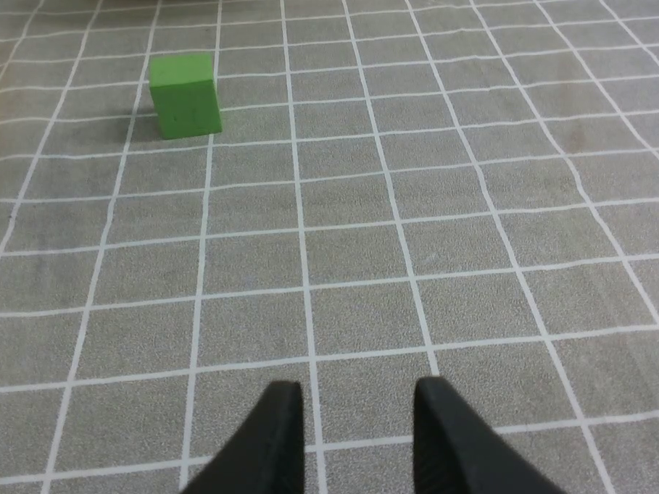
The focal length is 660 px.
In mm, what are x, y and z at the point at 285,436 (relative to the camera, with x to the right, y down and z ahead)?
(-6, 27, 92)

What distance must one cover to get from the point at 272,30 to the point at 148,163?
156mm

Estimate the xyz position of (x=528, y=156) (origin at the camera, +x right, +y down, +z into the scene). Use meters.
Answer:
(0.099, -0.045, 0.332)

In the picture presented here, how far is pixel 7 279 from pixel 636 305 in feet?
0.847

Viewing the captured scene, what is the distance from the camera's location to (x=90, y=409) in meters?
0.231

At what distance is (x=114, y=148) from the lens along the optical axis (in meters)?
0.349

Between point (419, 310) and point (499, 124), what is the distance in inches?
5.56

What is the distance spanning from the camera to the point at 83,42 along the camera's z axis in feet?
1.439

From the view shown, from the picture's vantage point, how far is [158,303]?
0.877 ft

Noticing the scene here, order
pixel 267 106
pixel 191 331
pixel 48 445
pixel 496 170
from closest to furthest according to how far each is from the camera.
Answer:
pixel 48 445 → pixel 191 331 → pixel 496 170 → pixel 267 106

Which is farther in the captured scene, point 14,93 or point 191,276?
point 14,93

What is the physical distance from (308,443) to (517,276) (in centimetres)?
11.4

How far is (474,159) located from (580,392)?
0.454 ft

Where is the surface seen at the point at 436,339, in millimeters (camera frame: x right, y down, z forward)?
(41, 35, 250)

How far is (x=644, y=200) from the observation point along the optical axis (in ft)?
1.001

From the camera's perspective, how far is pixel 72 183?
32.8 centimetres

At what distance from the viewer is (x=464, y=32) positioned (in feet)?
1.415

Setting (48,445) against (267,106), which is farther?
(267,106)

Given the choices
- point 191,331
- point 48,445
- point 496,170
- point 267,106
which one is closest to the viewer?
point 48,445

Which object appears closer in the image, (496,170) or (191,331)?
(191,331)

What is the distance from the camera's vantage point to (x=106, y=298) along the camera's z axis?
0.270 metres

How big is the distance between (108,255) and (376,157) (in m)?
0.140

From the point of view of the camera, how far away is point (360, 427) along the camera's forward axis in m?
0.224
